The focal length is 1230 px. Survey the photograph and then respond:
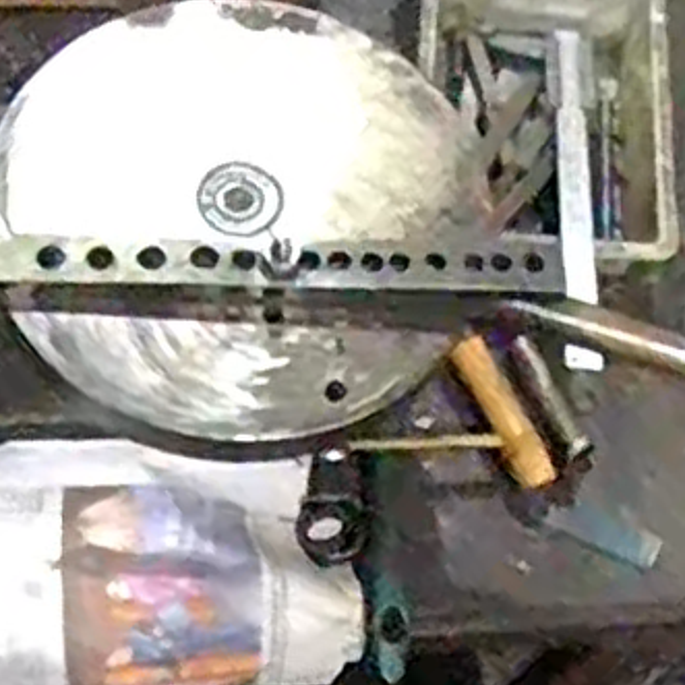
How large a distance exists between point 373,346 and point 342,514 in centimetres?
13.5

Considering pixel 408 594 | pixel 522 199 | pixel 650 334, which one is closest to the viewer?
pixel 650 334

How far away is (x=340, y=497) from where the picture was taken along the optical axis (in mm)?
556

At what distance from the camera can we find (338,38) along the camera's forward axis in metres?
0.50

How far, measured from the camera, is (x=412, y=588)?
0.56m

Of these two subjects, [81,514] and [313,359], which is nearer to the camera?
[313,359]

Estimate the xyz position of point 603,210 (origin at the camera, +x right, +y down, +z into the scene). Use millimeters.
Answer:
(132, -67, 638)

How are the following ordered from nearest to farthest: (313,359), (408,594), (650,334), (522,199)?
(313,359), (650,334), (408,594), (522,199)

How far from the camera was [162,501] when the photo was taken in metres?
0.52

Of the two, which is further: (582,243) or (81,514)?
(582,243)

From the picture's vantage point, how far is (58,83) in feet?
1.57

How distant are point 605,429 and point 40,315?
915mm

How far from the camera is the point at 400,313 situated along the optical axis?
1.465 feet

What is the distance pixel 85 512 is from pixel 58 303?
0.386 feet

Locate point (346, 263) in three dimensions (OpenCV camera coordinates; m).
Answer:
(0.001, -0.028, 0.443)

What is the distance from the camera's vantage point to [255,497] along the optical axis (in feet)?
1.75

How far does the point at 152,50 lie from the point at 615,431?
87.5cm

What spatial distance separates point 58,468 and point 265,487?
9.0 cm

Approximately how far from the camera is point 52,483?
51.0 centimetres

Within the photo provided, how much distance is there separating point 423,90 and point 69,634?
0.27 meters

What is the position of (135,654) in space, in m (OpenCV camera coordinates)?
(-0.087, 0.131, 0.511)

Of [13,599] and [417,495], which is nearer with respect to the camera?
[13,599]

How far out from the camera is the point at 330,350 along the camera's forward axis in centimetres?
44.0
